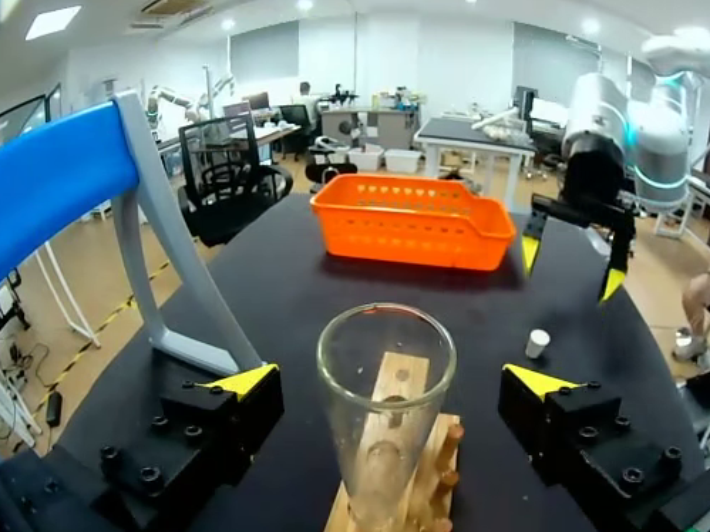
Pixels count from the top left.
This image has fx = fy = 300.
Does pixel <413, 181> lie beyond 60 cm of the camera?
no
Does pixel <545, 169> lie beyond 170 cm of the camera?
yes
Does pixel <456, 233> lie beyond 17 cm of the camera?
yes
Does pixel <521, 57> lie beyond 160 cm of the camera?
yes
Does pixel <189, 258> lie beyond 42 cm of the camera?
no
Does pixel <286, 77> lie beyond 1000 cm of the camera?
no
